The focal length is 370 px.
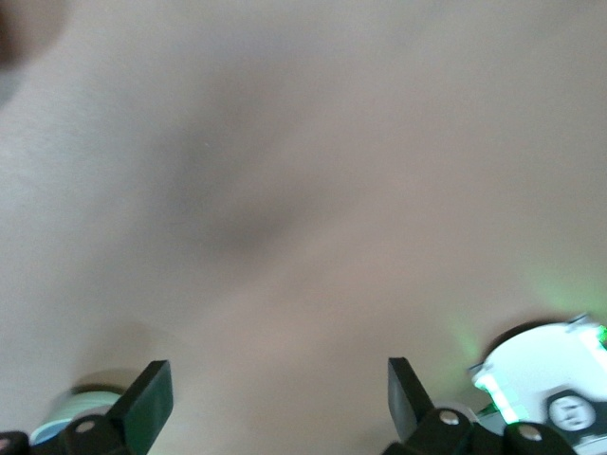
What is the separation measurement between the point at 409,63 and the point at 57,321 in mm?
461

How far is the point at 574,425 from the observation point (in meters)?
0.431

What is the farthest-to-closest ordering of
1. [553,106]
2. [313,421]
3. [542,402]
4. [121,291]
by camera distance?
1. [313,421]
2. [542,402]
3. [121,291]
4. [553,106]

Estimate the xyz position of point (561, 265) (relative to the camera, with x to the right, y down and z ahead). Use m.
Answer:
(0.322, 0.046, 0.457)

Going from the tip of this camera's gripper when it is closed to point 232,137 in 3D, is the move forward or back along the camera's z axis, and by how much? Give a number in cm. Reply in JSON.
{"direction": "forward", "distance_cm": 14.8}

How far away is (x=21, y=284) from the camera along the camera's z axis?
384 millimetres

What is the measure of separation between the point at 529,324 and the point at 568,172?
0.259m

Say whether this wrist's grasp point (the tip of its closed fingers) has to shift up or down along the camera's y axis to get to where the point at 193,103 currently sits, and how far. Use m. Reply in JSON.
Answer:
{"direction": "up", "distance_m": 0.160}

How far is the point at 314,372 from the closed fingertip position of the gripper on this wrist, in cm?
40.9

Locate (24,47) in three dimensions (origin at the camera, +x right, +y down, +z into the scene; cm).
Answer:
(-19.8, -12.8, 25.6)

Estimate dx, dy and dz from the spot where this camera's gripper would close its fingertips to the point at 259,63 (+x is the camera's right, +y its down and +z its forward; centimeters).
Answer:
(-2.5, -18.6, 11.4)

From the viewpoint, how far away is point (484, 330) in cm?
52.4

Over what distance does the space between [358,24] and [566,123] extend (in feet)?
0.721

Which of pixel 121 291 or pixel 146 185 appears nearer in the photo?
pixel 146 185

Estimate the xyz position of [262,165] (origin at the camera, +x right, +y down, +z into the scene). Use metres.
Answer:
(-0.039, -0.057, 0.330)

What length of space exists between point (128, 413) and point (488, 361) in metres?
0.561

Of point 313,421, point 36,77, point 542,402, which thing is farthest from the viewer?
point 313,421

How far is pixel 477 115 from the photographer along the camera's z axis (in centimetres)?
32.0

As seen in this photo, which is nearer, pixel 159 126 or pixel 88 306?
pixel 159 126

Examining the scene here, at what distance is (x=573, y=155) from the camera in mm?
358

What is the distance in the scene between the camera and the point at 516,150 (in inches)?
13.65

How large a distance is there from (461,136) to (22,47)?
35.1 cm

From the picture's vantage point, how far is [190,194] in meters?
0.340

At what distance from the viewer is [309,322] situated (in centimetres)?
47.2

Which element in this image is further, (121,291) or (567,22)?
(121,291)

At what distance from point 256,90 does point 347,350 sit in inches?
14.74

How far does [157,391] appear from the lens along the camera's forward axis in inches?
5.31
